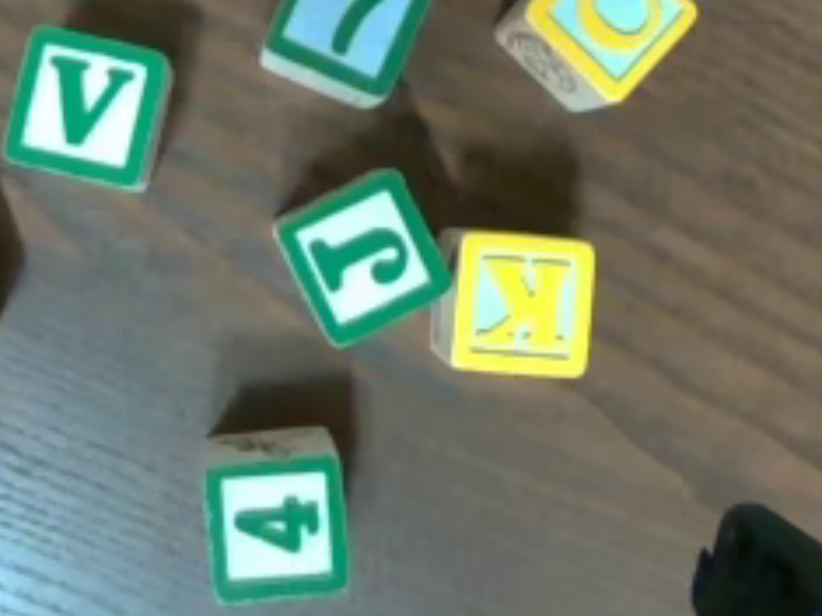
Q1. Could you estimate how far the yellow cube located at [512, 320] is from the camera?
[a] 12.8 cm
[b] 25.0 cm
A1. b

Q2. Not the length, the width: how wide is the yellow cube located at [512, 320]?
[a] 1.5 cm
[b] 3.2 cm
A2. b

